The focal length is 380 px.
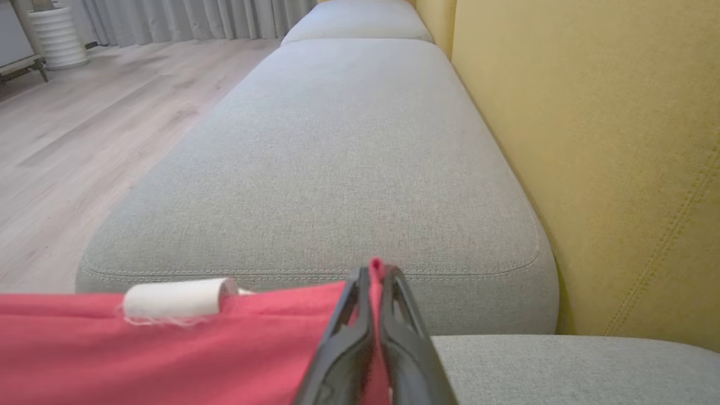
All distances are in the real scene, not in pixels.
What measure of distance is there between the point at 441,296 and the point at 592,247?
16.6 centimetres

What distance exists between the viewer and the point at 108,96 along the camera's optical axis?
6.805 ft

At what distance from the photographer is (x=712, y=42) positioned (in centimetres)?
25.8

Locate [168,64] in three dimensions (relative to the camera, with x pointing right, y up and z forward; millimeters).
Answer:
(-1263, 900, 2611)

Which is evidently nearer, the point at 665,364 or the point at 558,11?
the point at 665,364

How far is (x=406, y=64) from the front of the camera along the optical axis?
3.090 ft

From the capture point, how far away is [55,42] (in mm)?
2574

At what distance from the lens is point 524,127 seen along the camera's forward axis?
0.57 metres

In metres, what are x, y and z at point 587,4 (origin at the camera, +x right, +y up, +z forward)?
(0.245, 0.213, 0.418)

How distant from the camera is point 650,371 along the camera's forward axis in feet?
0.79

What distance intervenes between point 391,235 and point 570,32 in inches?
12.62

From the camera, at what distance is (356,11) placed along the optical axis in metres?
1.70

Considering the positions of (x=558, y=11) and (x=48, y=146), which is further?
(x=48, y=146)

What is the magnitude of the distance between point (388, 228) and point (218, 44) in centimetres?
320.1

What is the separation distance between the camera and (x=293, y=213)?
42.3cm

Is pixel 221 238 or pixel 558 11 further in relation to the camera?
pixel 558 11

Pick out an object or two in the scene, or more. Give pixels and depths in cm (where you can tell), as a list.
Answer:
- garment (74, 386)
- grey cushions (340, 135): 56.9 cm
- white label (173, 300)

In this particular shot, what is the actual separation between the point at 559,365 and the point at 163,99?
7.146 ft
